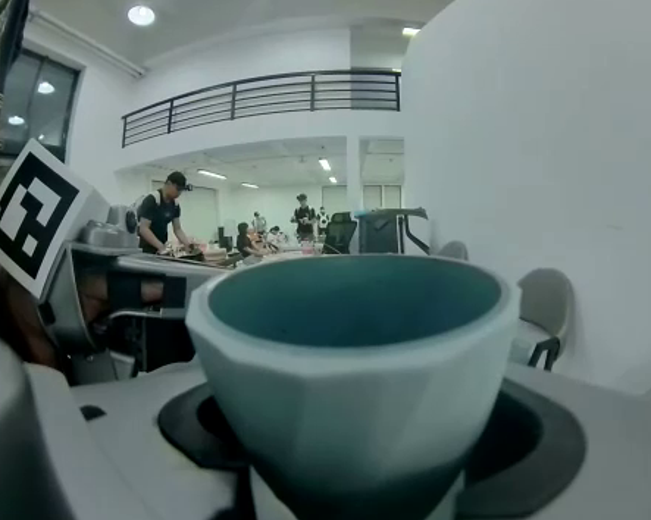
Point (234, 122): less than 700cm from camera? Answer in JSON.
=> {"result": true}
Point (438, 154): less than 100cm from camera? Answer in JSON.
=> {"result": false}
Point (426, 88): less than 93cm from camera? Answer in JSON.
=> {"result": false}
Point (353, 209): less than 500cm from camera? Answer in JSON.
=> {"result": true}
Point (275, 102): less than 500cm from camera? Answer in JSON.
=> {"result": true}
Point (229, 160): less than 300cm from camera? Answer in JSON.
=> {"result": false}
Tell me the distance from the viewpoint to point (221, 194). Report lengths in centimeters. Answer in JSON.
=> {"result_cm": 736}
